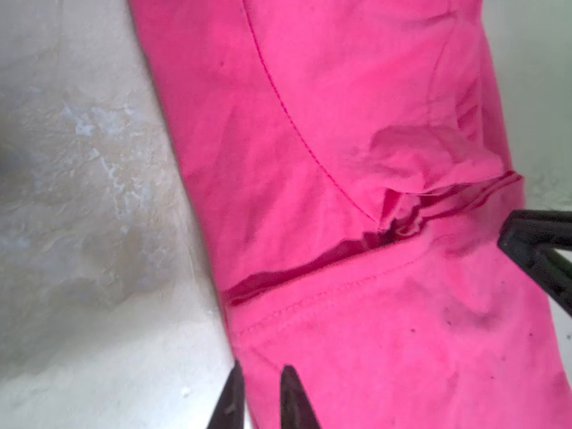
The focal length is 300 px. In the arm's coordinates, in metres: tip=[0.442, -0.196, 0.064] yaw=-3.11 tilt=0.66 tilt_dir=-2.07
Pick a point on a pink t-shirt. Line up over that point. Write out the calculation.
Pink t-shirt: pixel (319, 56)
Where the gripper would land: (225, 338)
Error right in the image ≈ 0.043 m
Error up in the image ≈ 0.126 m
Image right, in the arm's axes = (cos(yaw), sin(yaw)) = (cos(-3.11), sin(-3.11)) = (-1.000, -0.032)
Image up, in the arm's axes = (-sin(yaw), cos(yaw)) = (0.032, -1.000)
Move = error right * image right + error up * image up = 0.043 * (-1.000, -0.032) + 0.126 * (0.032, -1.000) = (-0.039, -0.127) m
Goal = tip + move = (0.442, -0.196) + (-0.039, -0.127) = (0.403, -0.323) m
Distance to move = sqrt((-0.039)^2 + (-0.127)^2) = 0.133 m
Lined up before the move (within 0.02 m)? 0.133 >= 0.02, so no
